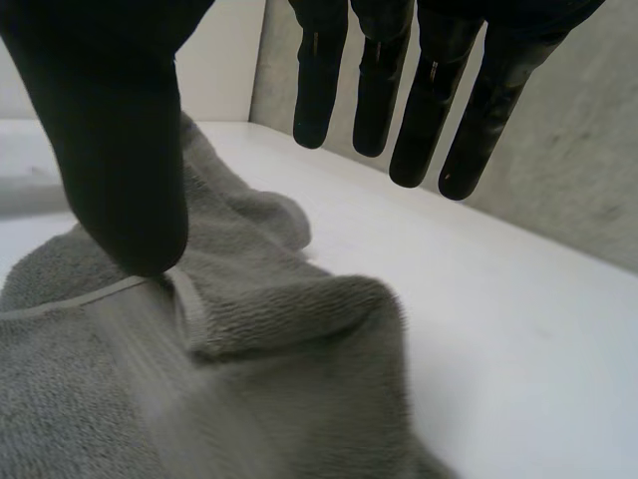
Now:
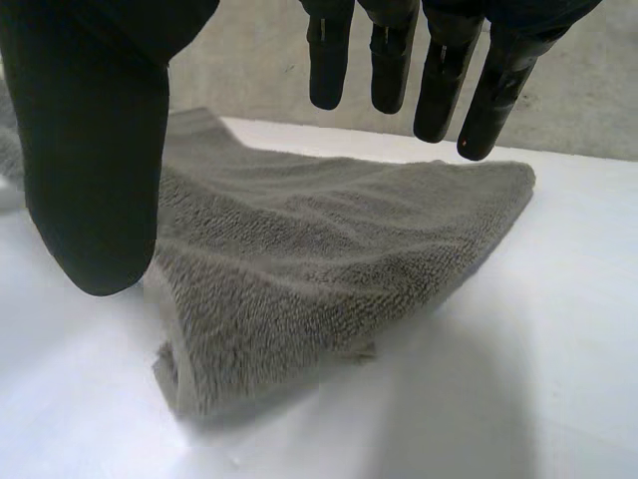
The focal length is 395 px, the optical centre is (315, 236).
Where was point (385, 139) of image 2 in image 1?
[459, 209]
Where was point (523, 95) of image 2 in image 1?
[610, 208]
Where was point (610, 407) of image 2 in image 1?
out of view
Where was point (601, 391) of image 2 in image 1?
out of view
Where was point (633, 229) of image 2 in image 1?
out of view
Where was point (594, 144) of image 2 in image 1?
out of view
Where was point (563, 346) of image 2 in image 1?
out of view
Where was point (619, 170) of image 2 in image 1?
out of view
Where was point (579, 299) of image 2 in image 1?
out of view
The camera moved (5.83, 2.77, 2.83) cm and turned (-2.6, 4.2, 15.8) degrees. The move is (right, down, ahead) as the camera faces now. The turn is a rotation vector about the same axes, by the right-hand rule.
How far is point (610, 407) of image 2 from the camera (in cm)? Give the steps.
In image 1: out of view, so can't triangulate
Depth ≈ 22.4 cm
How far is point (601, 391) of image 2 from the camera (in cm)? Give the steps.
In image 1: out of view, so can't triangulate
Depth ≈ 23.2 cm
